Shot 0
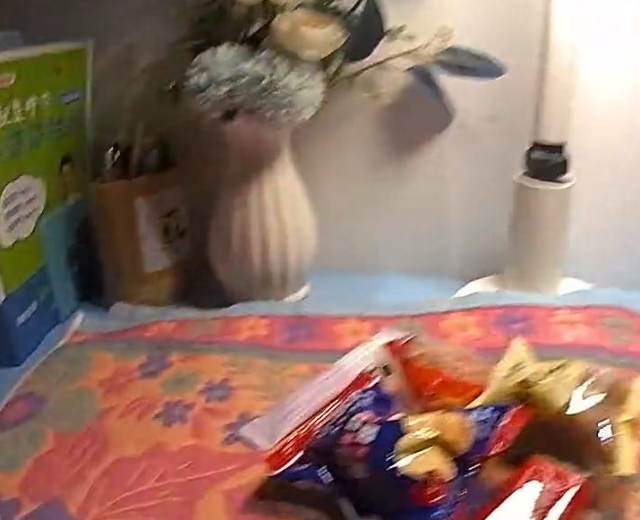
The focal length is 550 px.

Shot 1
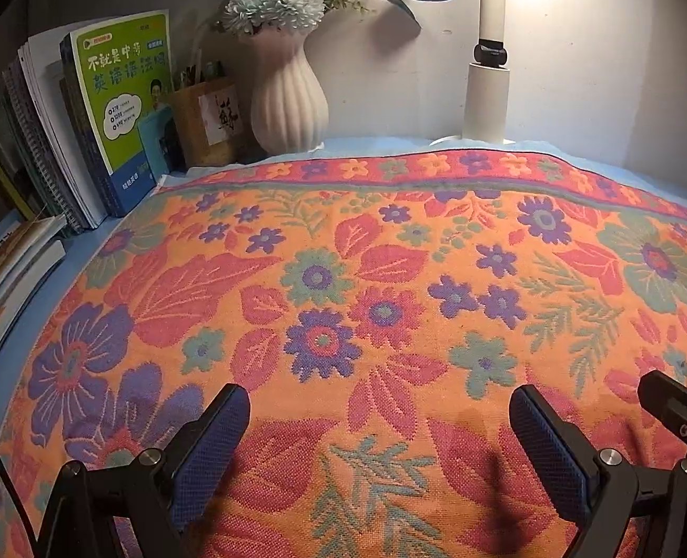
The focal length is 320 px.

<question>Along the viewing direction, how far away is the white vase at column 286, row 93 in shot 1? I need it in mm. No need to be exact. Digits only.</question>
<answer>312</answer>
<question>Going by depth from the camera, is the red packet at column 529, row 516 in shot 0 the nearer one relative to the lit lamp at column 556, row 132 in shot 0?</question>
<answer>yes</answer>
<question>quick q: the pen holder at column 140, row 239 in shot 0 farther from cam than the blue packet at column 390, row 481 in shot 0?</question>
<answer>yes</answer>
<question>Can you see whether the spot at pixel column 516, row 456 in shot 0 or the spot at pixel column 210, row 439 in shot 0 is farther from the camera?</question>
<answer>spot at pixel column 210, row 439 in shot 0</answer>
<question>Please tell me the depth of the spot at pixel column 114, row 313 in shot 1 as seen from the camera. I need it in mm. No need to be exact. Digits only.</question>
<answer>191</answer>
